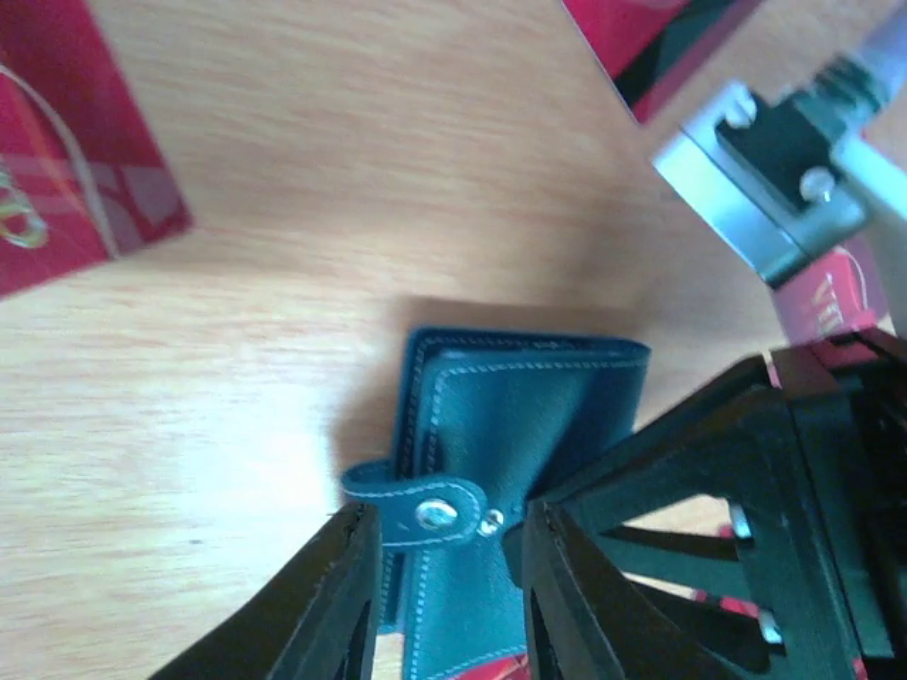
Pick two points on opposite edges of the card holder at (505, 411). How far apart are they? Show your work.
Actual span ≈ 9.8 cm
Opposite edges: (400, 631), (545, 335)
Apparent span = √((545 - 400)² + (631 - 335)²) = 330 px
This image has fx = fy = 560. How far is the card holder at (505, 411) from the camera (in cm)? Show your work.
Distance = focal length × actual span / apparent span = 560 × 9.8 / 330 = 16.6 cm
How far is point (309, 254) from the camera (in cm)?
13.9
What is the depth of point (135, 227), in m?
0.124
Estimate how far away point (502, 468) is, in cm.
15.8
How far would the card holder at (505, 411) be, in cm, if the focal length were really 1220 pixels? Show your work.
Distance = focal length × actual span / apparent span = 1220 × 9.8 / 330 = 36.2 cm
